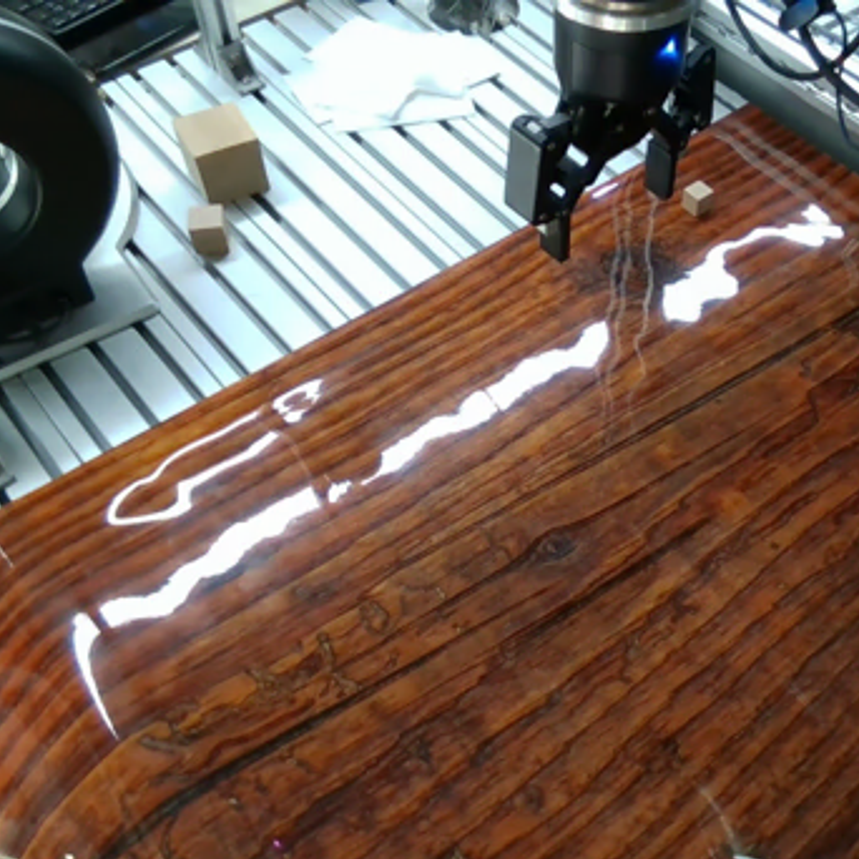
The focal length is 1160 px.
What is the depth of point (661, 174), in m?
0.75
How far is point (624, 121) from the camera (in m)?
0.66
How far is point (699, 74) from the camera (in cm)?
69.6
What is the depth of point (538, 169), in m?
0.65
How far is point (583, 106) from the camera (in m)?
0.65
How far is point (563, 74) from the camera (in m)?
0.64
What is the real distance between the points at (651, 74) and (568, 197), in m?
0.09
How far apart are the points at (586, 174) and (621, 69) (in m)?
0.07
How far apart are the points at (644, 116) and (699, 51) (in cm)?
5.3
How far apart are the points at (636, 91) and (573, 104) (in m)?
0.04
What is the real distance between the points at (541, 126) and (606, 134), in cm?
4.5
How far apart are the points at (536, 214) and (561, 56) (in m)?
0.09
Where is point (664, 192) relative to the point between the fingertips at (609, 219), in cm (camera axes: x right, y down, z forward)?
3.6, -2.0, 1.1
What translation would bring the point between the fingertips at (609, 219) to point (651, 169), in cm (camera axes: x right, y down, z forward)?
2.8, -3.5, 0.9
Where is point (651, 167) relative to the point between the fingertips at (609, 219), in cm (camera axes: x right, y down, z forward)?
2.8, -3.6, 0.8
